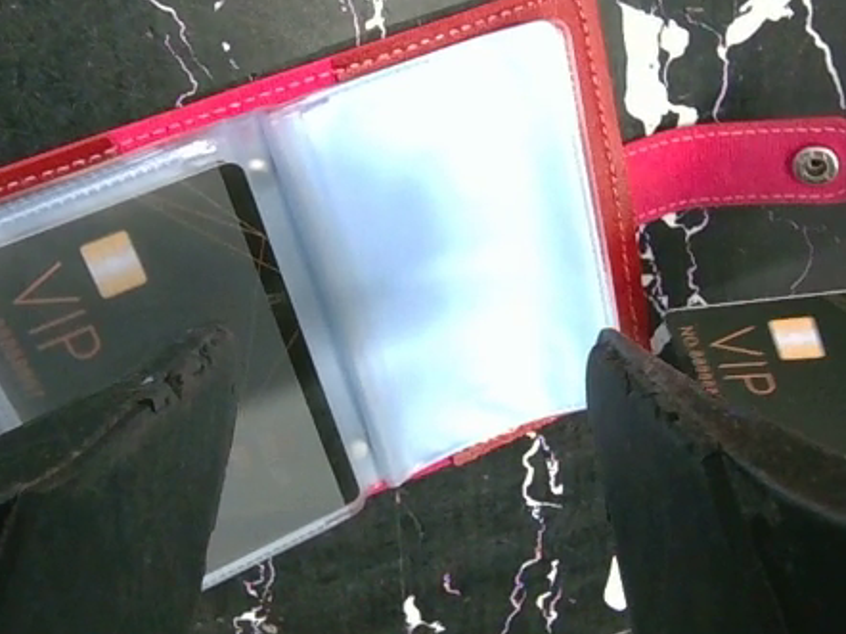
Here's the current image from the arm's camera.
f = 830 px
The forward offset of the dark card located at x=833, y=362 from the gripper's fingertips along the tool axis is 0.8 cm.
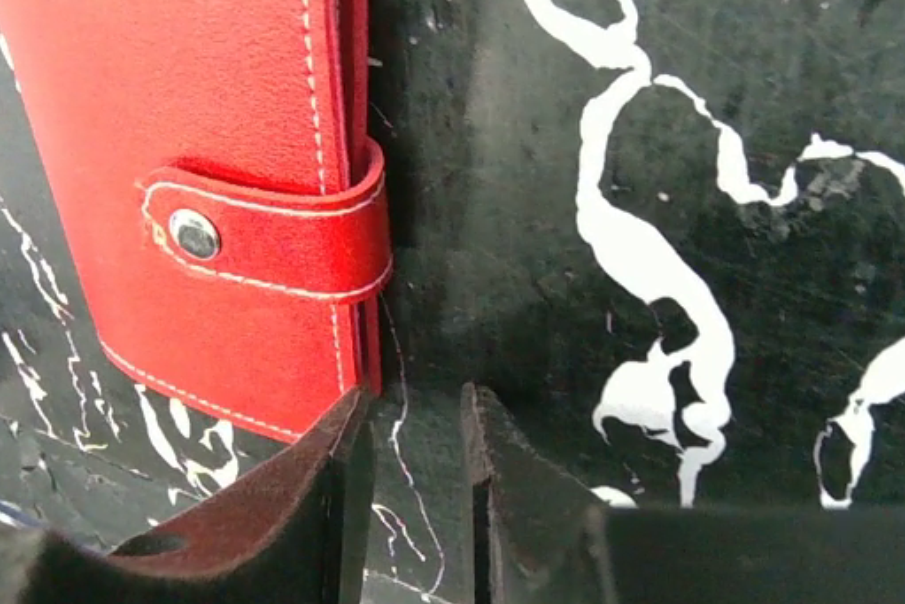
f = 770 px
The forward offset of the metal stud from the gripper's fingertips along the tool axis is 1.3 cm.
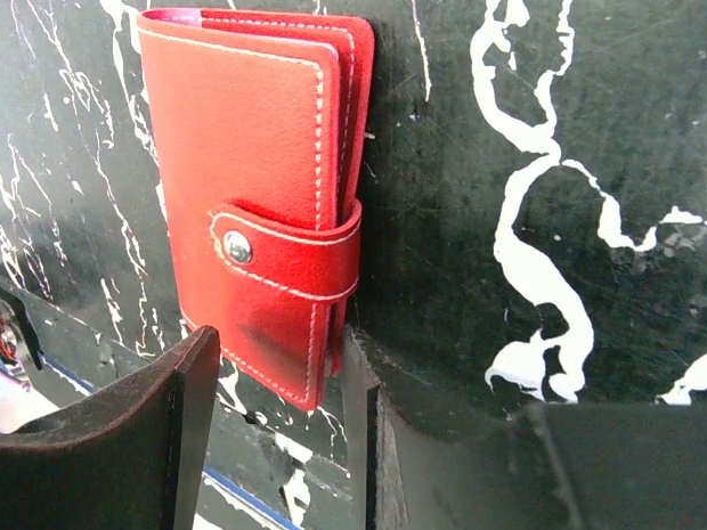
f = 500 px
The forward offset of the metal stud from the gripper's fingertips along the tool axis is 1.0 cm.
